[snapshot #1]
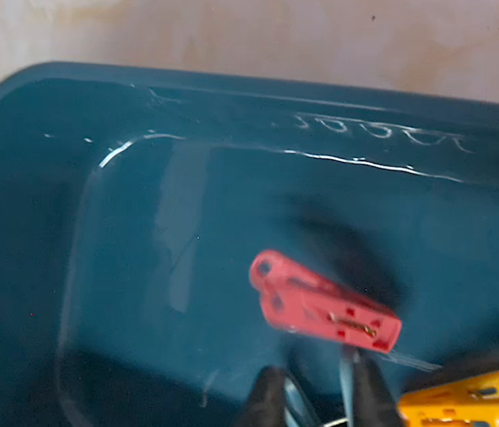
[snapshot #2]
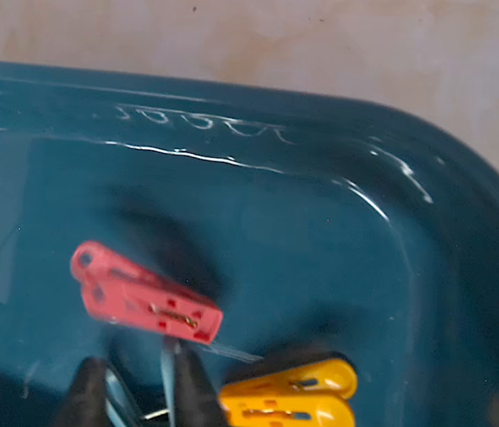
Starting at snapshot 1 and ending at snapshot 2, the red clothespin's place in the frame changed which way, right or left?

left

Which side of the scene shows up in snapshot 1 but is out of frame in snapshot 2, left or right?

left

